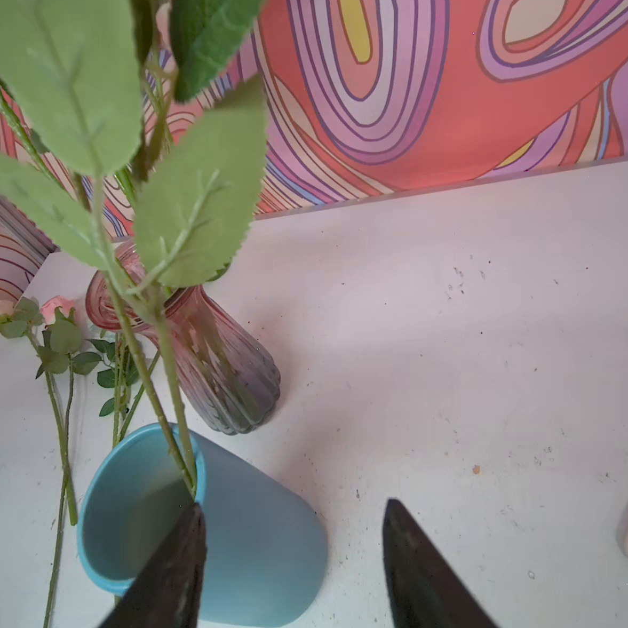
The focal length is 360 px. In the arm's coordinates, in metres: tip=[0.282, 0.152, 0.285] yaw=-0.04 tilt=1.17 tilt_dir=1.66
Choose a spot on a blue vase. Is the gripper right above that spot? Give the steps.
Blue vase: at (266, 533)
Going straight down, the gripper lands at: (380, 599)
Error right in the picture ≈ -0.054 m
Error up in the picture ≈ 0.023 m
Picture right, in the arm's axes = (cos(yaw), sin(yaw)) = (cos(-0.04), sin(-0.04)) = (0.999, -0.040)
Picture up, in the arm's axes = (-sin(yaw), cos(yaw)) = (0.040, 0.999)
Move = error right × picture right + error up × picture up = -0.054 × (0.999, -0.040) + 0.023 × (0.040, 0.999) = (-0.053, 0.025) m
New position = tip + move = (0.282, 0.152) + (-0.053, 0.025) = (0.229, 0.177) m
Distance to move = √((-0.053)² + 0.025²) = 0.059 m
Lined up (within 0.02 m)? 0.059 ≥ 0.02, so no
